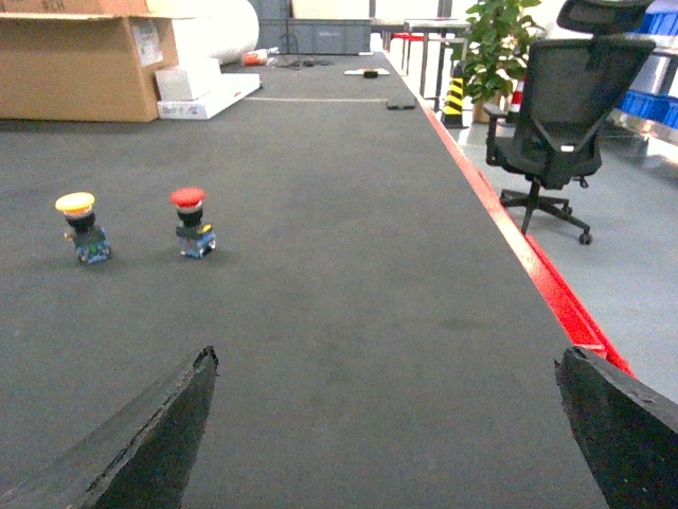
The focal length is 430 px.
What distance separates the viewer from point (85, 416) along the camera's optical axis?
324mm

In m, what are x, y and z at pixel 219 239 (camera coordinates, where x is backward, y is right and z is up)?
(-0.570, -0.169, 0.034)

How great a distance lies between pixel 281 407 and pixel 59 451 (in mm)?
156

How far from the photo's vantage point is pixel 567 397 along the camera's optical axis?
0.310ft

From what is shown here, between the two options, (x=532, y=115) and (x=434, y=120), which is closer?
(x=434, y=120)

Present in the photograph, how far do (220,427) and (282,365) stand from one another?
0.243 feet

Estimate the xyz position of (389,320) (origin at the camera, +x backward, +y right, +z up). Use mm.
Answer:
(-425, 43, -56)

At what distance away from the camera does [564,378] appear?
96 mm

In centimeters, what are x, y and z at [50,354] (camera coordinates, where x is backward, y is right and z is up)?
(-38.1, -26.5, -8.1)

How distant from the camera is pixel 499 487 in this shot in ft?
0.93

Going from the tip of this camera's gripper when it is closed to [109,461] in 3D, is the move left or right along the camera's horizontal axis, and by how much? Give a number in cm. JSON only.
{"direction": "left", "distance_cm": 4.5}

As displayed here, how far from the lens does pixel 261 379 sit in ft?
1.17

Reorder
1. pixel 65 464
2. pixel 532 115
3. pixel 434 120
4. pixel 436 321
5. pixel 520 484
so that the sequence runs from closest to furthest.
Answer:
pixel 65 464
pixel 520 484
pixel 436 321
pixel 434 120
pixel 532 115

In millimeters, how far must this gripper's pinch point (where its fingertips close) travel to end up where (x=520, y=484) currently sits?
248

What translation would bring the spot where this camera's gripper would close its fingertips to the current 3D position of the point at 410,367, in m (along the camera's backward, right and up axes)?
(-0.269, 0.047, -0.067)

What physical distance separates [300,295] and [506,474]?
0.26 meters

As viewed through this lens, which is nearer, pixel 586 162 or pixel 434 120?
pixel 434 120

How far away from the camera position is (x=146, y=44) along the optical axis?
1090 mm

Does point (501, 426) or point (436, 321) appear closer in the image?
point (501, 426)

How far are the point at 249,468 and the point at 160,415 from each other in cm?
24.8

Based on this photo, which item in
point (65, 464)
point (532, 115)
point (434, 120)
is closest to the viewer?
point (65, 464)

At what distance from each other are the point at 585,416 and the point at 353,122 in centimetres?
114.7

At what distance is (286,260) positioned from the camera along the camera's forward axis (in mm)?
525

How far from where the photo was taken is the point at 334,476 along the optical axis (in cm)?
28.8

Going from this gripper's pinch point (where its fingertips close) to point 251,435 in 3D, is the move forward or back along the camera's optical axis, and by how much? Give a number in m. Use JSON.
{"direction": "forward", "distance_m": 0.211}

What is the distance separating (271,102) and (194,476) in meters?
1.30

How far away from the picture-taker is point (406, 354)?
383 mm
